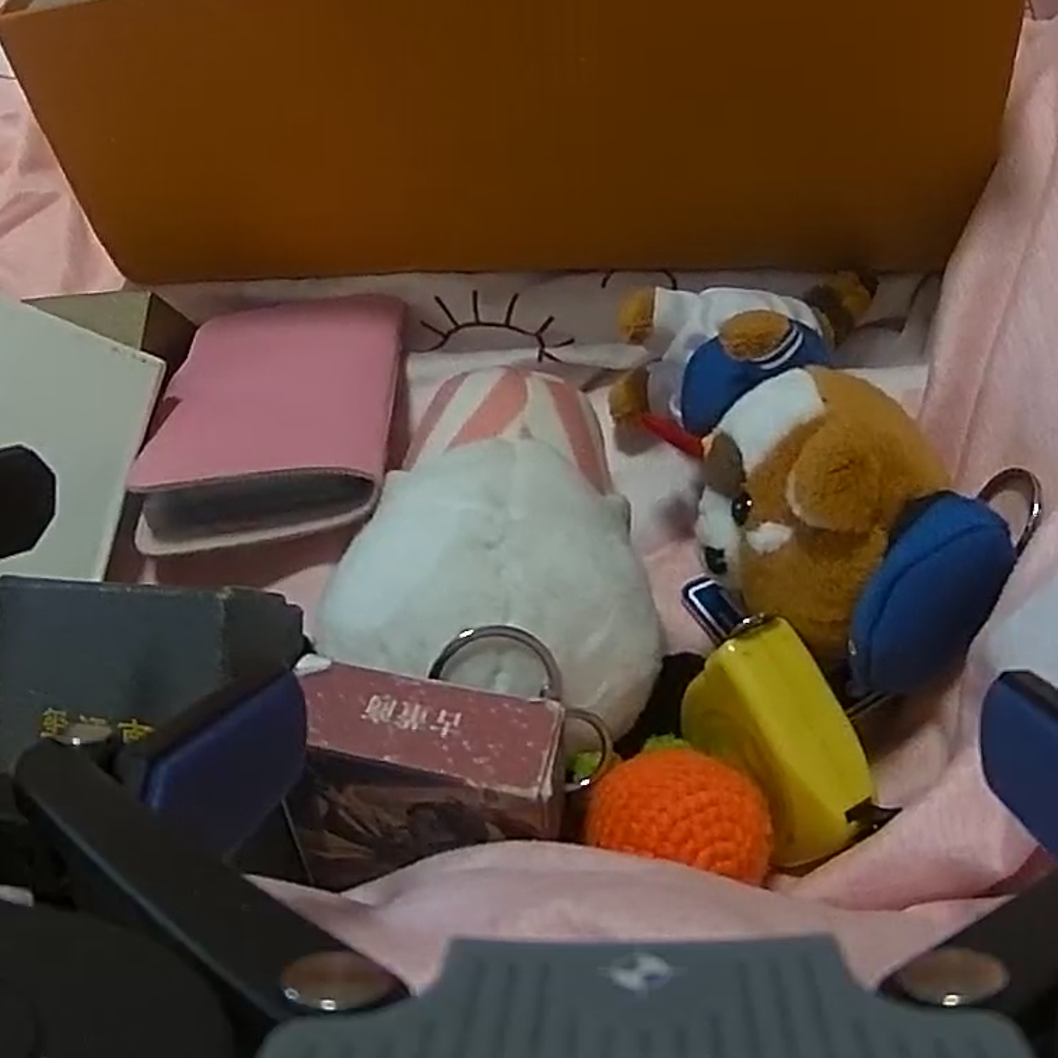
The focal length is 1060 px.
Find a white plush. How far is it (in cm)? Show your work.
Location: (498, 564)
Edge pixels: (365, 527), (656, 607)
Size in pixels = sqrt((656 - 365)^2 + (607 - 527)^2) = 302 px
Actual size: about 7.3 cm
Distance = focal length * actual size / size in pixels = 1060 * 7.3 / 302 = 25.6 cm
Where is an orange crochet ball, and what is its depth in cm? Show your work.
Location: (680, 809)
Edge pixels: (590, 783), (773, 826)
Size in pixels = sqrt((773 - 590)^2 + (826 - 783)^2) = 188 px
Actual size: about 4.0 cm
Distance = focal length * actual size / size in pixels = 1060 * 4.0 / 188 = 22.6 cm
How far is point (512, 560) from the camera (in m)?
0.234
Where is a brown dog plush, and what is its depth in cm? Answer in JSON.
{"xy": [820, 494], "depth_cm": 23.5}
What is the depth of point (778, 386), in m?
0.251
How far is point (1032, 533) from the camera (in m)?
0.236
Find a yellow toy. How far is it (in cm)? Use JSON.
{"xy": [778, 732], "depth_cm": 22.2}
